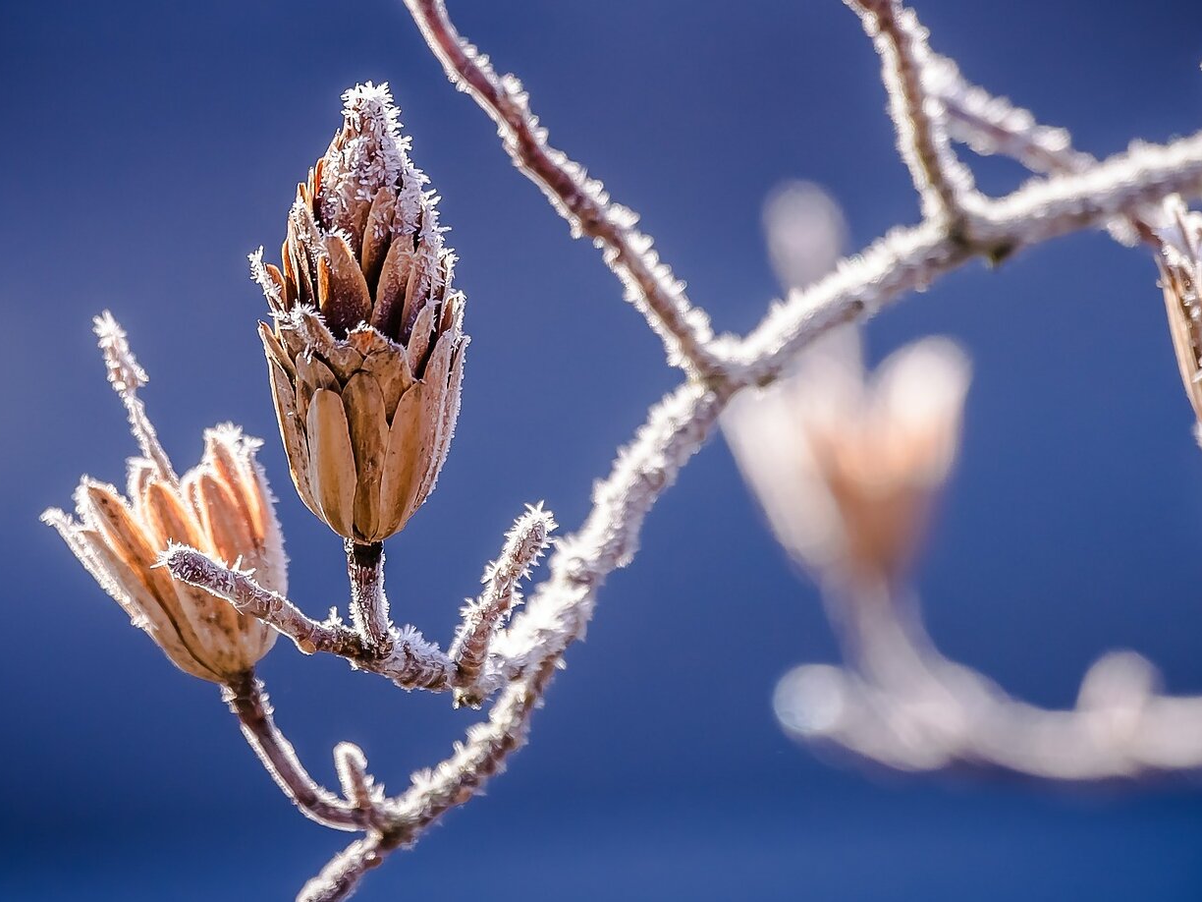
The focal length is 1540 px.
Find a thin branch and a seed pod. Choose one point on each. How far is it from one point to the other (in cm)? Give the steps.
Thin branch: pixel (318, 636), depth: about 20.9 cm
Seed pod: pixel (365, 329), depth: about 19.5 cm
Gap in the image plane: about 4.1 cm
Depth gap = 20.9 - 19.5 = 1.4 cm
Straight-line distance = sqrt(gap in the image plane^2 + depth gap^2) = sqrt(4.1^2 + 1.4^2) = 4.3 cm
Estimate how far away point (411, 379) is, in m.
0.20
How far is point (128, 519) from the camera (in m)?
0.23
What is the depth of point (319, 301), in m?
0.20
